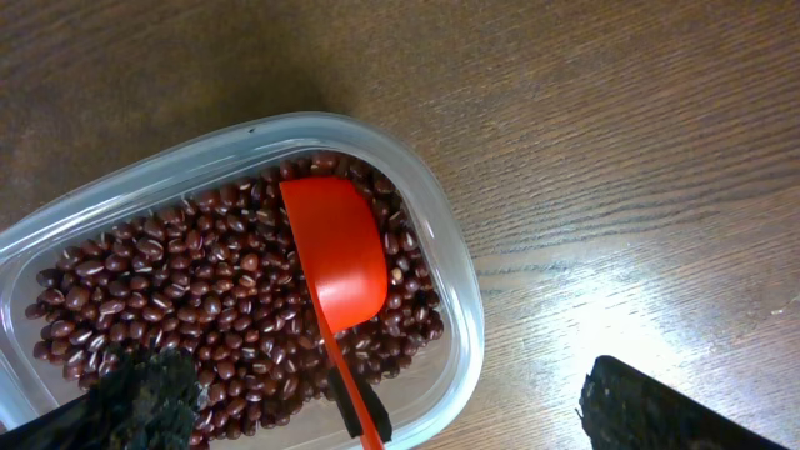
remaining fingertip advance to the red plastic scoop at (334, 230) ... 55 millimeters
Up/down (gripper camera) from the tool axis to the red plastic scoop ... up
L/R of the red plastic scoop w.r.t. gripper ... left
